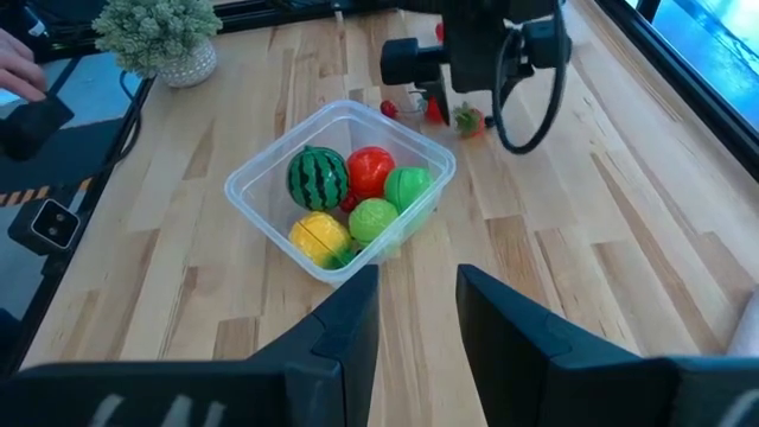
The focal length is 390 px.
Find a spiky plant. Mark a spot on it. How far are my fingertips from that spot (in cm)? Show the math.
Where the fingertips would meet: at (426, 280), depth ≈ 10.9 cm
Spiky plant: at (159, 33), depth ≈ 53.1 cm
Ahead = object depth − fingertip depth = 53.1 − 10.9 = 42.2 cm
Right of the fingertips ≈ -32.5 cm
Down from the fingertips ≈ -26.5 cm
Distance = √(ahead² + right² + down²) = √(42.2² + (-32.5)² + (-26.5)²) = 59.5 cm
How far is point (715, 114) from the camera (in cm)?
44.0
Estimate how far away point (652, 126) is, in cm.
45.6
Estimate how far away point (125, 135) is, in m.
0.56
